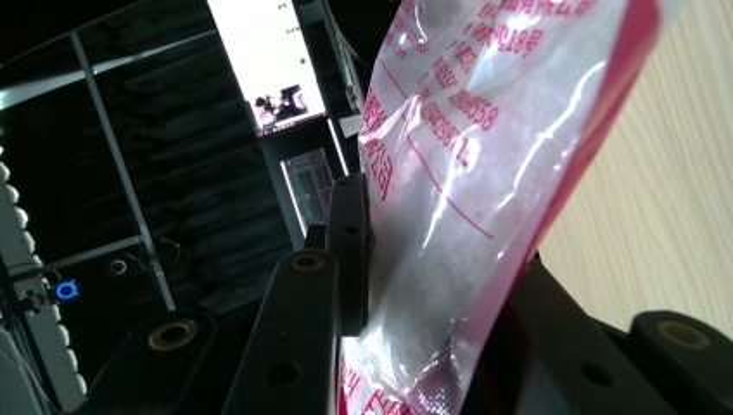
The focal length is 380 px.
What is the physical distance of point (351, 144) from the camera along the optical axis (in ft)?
6.892

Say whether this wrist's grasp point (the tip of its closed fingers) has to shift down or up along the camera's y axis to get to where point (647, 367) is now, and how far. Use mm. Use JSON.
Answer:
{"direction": "down", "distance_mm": 17}

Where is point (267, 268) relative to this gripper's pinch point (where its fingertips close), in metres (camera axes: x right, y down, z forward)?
(-0.822, 0.491, 2.954)

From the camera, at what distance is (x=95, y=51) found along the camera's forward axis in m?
3.067

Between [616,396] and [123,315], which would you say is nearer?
[616,396]

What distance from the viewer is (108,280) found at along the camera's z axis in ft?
10.357

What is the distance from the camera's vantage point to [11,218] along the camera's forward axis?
309.4cm

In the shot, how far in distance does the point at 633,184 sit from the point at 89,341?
4.125 meters

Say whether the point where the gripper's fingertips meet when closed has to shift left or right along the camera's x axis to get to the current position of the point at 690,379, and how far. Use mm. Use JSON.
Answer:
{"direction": "right", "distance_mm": 34}

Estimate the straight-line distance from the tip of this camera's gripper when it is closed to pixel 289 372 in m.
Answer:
0.067

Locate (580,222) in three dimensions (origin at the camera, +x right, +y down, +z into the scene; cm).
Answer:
(23.1, 1.5, 40.3)

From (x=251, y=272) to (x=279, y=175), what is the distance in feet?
4.006

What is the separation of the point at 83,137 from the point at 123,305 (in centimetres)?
144.4

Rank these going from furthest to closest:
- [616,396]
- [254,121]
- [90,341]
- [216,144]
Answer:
[90,341] → [216,144] → [254,121] → [616,396]

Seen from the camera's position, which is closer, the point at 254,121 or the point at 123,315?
the point at 254,121

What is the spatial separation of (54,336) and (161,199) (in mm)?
1515

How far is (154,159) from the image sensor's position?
3.044 m

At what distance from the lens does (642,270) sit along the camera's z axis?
1.084 feet

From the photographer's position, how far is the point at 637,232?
32.0 cm

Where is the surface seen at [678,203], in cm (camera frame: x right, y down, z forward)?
(22.5, -0.3, 26.8)

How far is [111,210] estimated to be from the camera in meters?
3.116

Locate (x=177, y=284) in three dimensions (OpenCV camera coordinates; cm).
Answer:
(-158.8, 64.2, 313.6)

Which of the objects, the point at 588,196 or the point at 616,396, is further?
the point at 588,196

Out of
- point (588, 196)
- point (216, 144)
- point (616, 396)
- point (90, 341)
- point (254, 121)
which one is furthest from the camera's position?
point (90, 341)

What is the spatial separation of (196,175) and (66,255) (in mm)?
1369

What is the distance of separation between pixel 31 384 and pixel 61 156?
6.442 ft

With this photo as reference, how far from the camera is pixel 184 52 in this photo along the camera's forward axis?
117.98 inches
